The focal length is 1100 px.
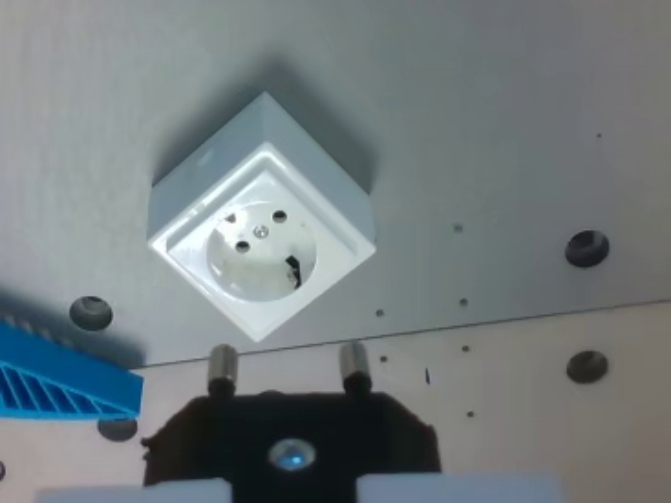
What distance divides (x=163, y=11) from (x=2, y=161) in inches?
3.57

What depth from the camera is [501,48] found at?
16.56 inches

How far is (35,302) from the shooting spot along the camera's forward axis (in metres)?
0.465

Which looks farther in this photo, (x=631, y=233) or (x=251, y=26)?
(x=631, y=233)

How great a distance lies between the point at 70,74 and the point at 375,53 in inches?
4.58

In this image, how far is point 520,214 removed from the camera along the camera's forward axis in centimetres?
45.8

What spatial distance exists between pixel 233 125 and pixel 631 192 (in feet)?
0.543

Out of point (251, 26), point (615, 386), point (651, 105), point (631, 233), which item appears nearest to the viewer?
point (251, 26)

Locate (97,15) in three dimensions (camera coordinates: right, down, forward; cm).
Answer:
(-8.8, -8.7, 40.2)

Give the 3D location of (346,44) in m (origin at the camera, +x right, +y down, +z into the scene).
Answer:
(0.004, -0.078, 0.415)

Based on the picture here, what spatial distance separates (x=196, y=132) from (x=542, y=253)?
15.4 cm

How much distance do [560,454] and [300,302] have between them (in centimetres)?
17.7

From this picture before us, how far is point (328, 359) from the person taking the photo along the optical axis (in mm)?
489

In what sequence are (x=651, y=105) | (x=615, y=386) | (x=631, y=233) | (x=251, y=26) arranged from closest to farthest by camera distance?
(x=251, y=26), (x=651, y=105), (x=631, y=233), (x=615, y=386)

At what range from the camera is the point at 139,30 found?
0.406 meters

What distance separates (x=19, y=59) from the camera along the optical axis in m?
0.409

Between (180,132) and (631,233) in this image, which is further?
(631,233)

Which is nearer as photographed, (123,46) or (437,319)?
(123,46)

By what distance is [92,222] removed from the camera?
1.463 feet

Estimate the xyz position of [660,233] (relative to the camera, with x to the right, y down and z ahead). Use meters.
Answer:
(0.134, -0.008, 0.468)

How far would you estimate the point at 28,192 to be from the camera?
0.438 metres

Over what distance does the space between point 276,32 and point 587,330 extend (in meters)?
0.193

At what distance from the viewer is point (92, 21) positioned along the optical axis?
0.403 metres
